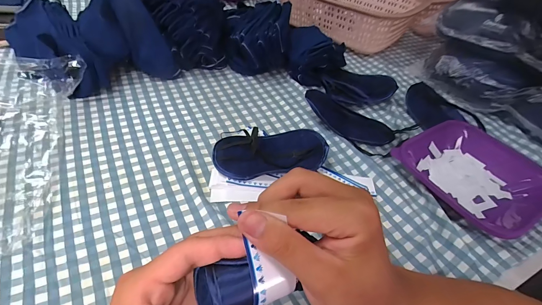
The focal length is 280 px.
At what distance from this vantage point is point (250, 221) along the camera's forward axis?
0.185 metres

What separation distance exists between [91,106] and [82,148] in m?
0.100

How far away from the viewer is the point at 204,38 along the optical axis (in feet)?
1.707

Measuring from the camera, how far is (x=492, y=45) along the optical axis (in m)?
0.503

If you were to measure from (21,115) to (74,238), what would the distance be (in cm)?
26.5

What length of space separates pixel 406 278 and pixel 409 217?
173 millimetres

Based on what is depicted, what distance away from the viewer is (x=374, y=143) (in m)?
0.472

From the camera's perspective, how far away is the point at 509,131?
50.7cm

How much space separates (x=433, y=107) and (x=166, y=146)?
0.504 meters

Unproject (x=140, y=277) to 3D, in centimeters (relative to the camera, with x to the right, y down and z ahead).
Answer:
(-8.3, 8.0, 18.1)

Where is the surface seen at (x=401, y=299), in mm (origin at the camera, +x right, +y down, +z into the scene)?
(97, 108, 208)

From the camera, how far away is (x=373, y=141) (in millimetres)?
473

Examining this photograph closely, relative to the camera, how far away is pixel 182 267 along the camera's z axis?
187mm

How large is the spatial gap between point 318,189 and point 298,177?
1.7 centimetres

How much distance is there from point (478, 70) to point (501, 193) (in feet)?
0.789

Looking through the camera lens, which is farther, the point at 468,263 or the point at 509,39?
the point at 509,39

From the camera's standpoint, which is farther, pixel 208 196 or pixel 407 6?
pixel 407 6

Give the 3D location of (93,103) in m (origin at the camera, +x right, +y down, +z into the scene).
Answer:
(-0.310, -0.086, 0.493)

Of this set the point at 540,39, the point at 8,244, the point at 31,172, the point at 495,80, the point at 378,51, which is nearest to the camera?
the point at 8,244

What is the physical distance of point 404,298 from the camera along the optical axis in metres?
0.211

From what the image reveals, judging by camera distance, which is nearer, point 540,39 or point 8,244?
point 8,244

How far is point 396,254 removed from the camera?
354 mm

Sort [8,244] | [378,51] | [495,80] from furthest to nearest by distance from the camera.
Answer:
[378,51] → [495,80] → [8,244]
